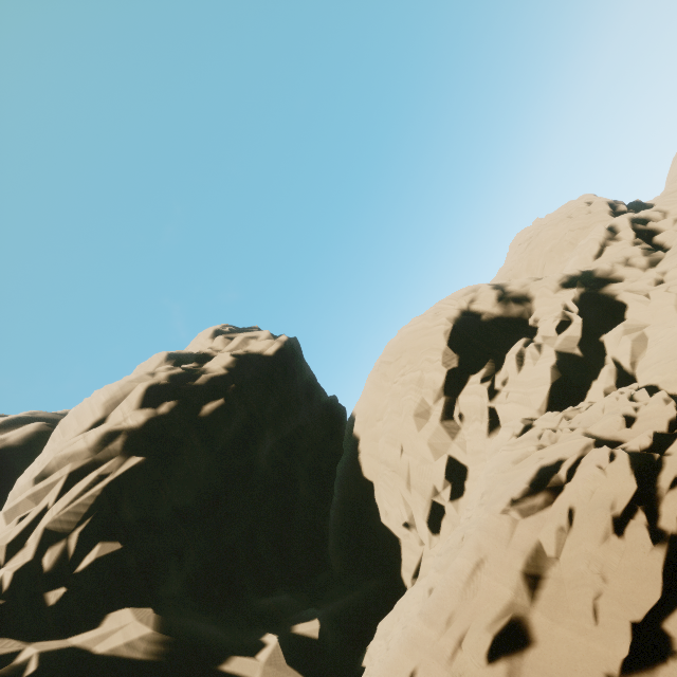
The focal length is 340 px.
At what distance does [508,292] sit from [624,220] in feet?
45.6

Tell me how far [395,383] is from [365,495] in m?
7.09

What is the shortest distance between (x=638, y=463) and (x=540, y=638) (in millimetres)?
4625

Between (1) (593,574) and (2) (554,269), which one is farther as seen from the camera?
(2) (554,269)

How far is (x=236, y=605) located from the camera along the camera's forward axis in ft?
54.5

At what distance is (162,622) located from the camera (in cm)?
1391

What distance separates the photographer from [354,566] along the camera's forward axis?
734 inches

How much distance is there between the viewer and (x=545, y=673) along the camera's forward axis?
677 cm

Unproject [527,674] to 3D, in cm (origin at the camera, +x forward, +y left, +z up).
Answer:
(688, -384, -683)

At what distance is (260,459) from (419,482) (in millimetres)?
14676

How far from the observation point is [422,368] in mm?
18734

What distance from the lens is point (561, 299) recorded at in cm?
2114

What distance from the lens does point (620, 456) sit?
8.32 meters

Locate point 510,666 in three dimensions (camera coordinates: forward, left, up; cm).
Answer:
(705, -358, -684)

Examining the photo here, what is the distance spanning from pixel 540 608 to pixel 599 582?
1.43m

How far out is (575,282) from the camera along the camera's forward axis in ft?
74.8

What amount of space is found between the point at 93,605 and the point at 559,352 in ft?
81.6

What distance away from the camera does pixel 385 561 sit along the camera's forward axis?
17797 millimetres

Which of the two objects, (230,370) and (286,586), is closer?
(286,586)

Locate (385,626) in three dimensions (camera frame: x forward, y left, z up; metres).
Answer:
(12.93, -1.80, -11.01)

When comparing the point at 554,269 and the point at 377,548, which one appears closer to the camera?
the point at 377,548

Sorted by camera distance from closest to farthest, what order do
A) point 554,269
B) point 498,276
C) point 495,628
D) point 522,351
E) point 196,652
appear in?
1. point 495,628
2. point 196,652
3. point 522,351
4. point 554,269
5. point 498,276

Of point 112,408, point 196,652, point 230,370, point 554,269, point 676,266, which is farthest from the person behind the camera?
point 554,269
